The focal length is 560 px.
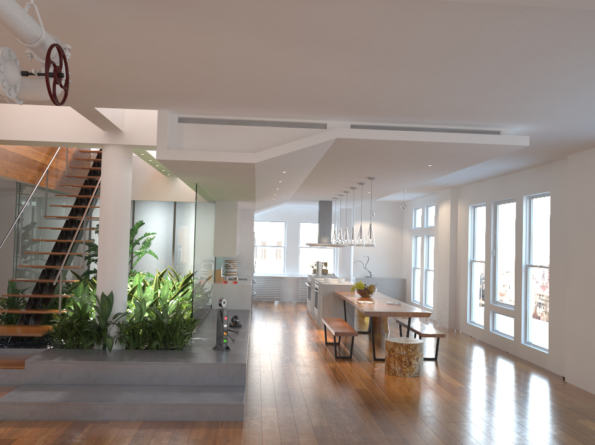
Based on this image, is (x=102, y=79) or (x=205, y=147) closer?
(x=102, y=79)

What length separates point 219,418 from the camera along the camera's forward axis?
189 inches

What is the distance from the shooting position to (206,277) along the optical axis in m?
8.57

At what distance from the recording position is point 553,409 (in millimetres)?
5427

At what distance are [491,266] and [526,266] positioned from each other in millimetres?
1099

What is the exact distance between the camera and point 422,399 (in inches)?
222

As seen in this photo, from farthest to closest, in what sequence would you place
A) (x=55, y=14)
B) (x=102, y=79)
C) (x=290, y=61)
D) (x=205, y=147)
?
(x=205, y=147), (x=102, y=79), (x=290, y=61), (x=55, y=14)

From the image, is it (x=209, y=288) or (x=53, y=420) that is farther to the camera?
(x=209, y=288)

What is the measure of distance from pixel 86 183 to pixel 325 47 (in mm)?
6495

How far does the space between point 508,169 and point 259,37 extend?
593 cm

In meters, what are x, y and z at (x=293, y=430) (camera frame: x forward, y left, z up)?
(4.61, 0.03, -1.73)

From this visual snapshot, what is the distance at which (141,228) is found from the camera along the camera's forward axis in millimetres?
10296

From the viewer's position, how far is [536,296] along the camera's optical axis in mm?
7759

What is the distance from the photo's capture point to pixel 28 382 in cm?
526

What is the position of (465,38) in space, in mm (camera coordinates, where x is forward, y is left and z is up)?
(3060, -923, 1012)

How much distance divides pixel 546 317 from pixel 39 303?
21.4 feet

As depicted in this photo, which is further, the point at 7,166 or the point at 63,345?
the point at 7,166

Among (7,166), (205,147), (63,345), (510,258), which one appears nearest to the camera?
(205,147)

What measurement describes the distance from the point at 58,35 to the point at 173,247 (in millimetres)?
7361

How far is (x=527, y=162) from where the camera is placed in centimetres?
733

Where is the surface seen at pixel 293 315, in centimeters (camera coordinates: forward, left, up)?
(1204, 8, -201)

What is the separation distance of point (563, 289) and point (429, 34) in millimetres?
5070

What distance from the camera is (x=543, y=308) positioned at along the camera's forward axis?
297 inches
